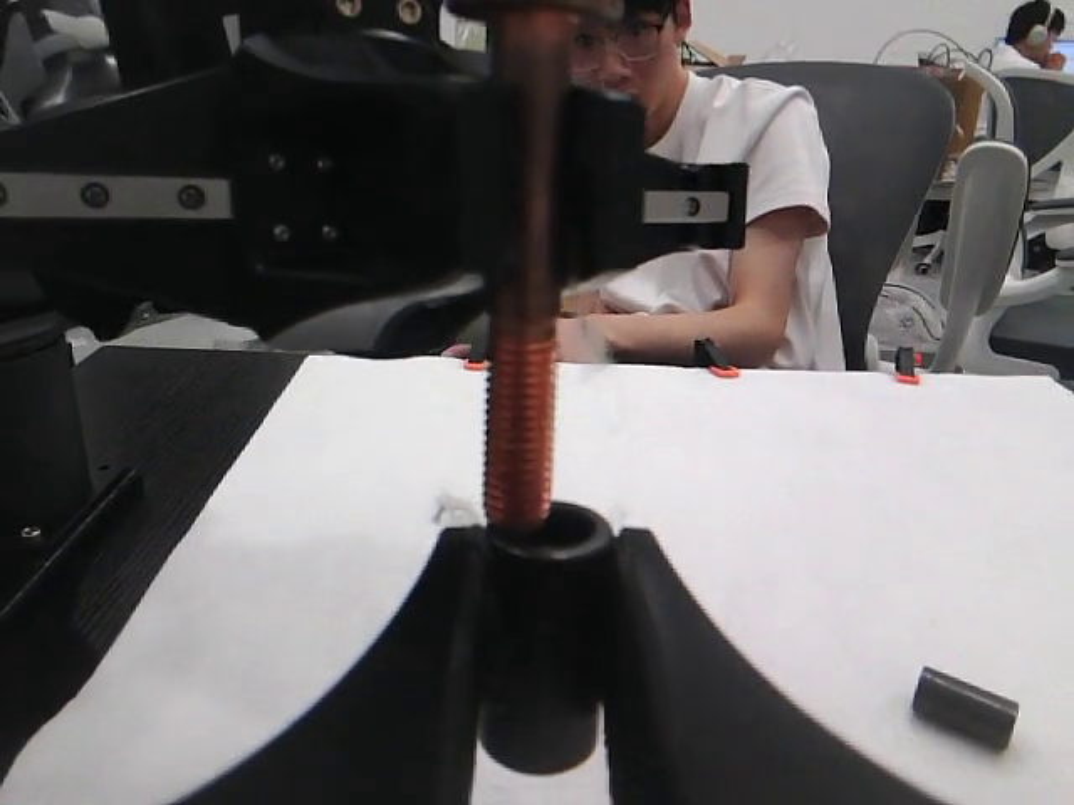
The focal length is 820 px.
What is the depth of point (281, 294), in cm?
12.8
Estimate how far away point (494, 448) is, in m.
0.10
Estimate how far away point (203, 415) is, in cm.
53.0
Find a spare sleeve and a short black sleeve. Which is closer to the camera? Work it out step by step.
Spare sleeve: at (965, 706), depth ≈ 29.8 cm
Short black sleeve: at (541, 644), depth ≈ 9.9 cm
Compare the depths: 9.9 < 29.8
Answer: short black sleeve
